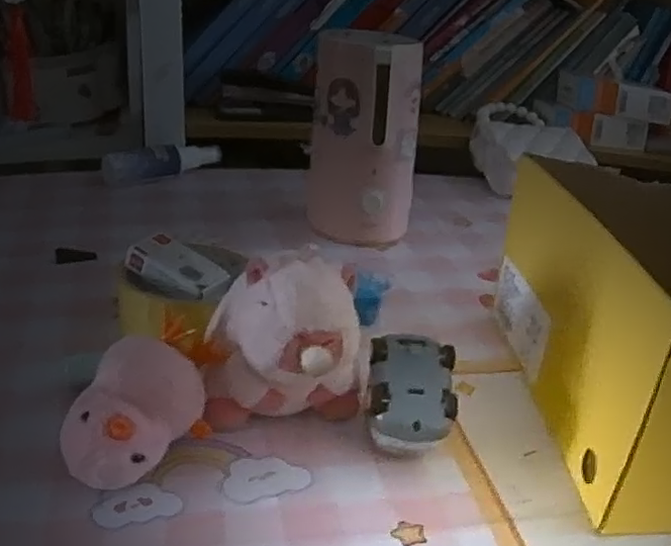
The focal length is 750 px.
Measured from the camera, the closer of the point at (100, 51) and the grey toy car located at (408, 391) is the grey toy car located at (408, 391).
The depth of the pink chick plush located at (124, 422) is 30.8 centimeters.
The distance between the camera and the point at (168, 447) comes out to 32.9 centimeters.
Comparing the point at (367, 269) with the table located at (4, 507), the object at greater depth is the point at (367, 269).
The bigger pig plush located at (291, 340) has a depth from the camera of 32.8 centimeters.
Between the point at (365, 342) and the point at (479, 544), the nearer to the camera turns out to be the point at (479, 544).
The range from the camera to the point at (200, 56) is 78.9 centimeters.
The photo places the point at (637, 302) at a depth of 33.0 centimeters.
